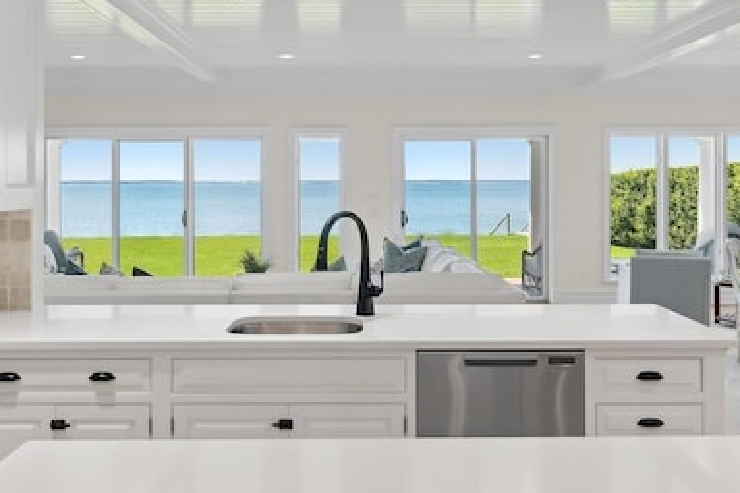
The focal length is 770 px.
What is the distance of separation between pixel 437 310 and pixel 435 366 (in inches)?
24.5

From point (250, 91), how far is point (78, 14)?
314 cm

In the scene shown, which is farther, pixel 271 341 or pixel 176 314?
pixel 176 314

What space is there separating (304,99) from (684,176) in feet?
14.1

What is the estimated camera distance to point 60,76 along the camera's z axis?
8.08 meters

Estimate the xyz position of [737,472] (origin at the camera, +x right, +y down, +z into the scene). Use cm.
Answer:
(58, 36, 124)

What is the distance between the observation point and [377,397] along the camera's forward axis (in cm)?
266

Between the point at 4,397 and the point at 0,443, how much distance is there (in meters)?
0.16

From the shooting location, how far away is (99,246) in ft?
28.5

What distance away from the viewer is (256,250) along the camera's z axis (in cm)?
845

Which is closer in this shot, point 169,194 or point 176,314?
point 176,314

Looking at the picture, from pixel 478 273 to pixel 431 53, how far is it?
10.5 ft

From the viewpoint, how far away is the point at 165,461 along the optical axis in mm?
1285

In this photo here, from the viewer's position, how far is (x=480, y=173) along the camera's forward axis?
857 cm

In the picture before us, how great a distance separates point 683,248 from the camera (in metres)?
8.59

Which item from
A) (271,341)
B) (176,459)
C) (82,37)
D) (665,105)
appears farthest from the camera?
(665,105)

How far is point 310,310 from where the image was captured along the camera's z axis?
130 inches

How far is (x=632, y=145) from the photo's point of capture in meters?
8.45

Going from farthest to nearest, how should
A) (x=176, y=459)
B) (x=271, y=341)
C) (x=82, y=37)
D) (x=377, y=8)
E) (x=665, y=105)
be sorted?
1. (x=665, y=105)
2. (x=82, y=37)
3. (x=377, y=8)
4. (x=271, y=341)
5. (x=176, y=459)

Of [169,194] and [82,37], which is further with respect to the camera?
[169,194]

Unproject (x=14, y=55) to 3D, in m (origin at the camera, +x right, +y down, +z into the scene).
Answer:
(-1.42, -0.77, 3.06)

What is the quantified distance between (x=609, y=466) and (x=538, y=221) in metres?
7.62

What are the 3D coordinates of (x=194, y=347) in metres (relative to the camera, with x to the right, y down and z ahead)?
(-0.59, 0.34, 2.63)
